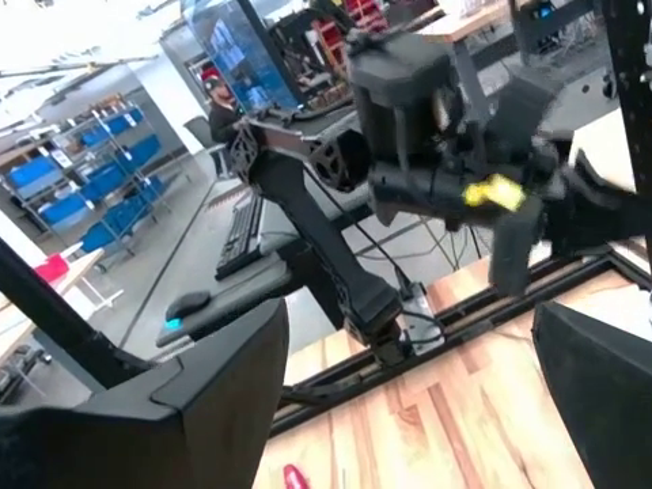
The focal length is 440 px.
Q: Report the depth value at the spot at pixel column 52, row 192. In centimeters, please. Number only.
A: 520.2
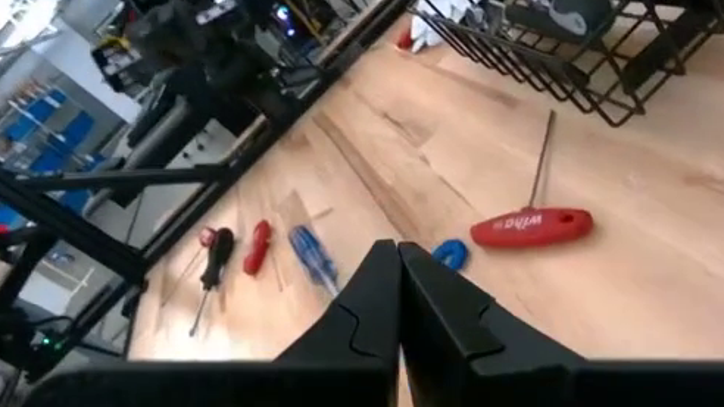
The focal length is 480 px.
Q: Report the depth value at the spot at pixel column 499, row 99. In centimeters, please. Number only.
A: 40.1
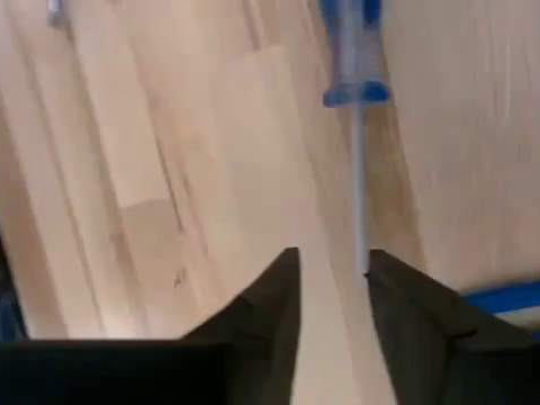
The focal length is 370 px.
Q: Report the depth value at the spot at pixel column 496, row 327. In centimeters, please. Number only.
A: 5.8
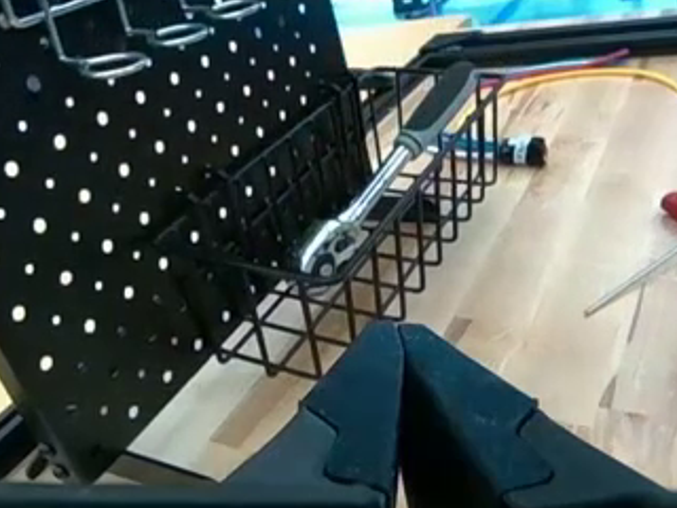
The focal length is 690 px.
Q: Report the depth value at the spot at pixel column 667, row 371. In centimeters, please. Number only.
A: 35.5
